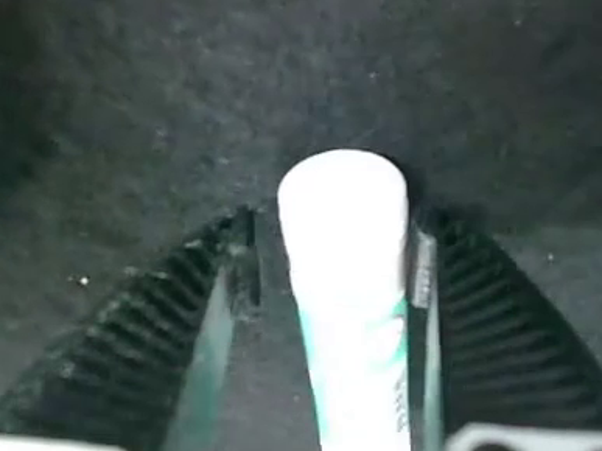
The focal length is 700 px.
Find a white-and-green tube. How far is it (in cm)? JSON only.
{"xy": [349, 318], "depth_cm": 12.3}
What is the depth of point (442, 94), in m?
0.106
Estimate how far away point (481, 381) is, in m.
0.090
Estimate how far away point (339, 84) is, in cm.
10.7
